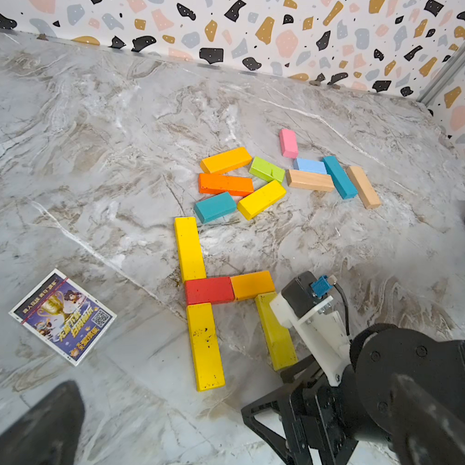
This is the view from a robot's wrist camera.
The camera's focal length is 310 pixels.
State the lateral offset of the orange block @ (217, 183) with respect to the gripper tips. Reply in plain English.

The TCP must translate sideways to align with the orange block @ (217, 183), by 1.1 inches left.

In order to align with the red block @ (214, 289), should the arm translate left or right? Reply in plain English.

The side of the gripper that the red block @ (214, 289) is on is the left.

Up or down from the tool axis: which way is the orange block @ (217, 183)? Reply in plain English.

For pointing at the orange block @ (217, 183), the required vertical shift in the end effector's frame is down.

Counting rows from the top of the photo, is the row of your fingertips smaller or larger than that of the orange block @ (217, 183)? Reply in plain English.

The row number is larger for the fingertips.

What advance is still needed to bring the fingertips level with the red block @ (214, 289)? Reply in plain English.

Looking down the gripper's axis, the fingertips are behind the red block @ (214, 289) by 10.0 inches.

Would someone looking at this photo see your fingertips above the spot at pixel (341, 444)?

Yes.

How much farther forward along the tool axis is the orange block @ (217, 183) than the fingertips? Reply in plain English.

The along-axis distance from the fingertips to the orange block @ (217, 183) works out to 15.7 inches.

